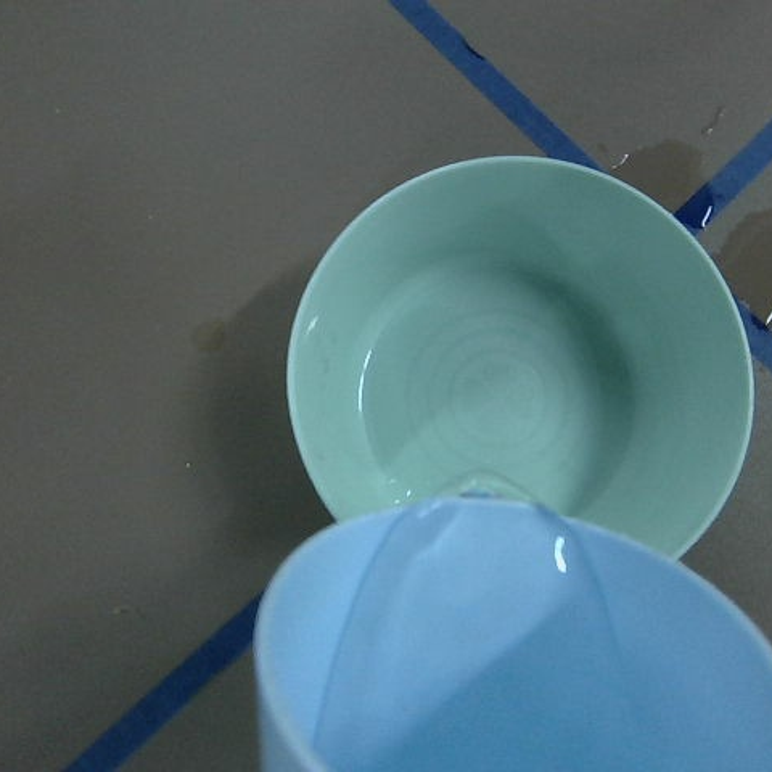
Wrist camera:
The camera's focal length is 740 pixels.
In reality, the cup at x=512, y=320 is 118mm wide.
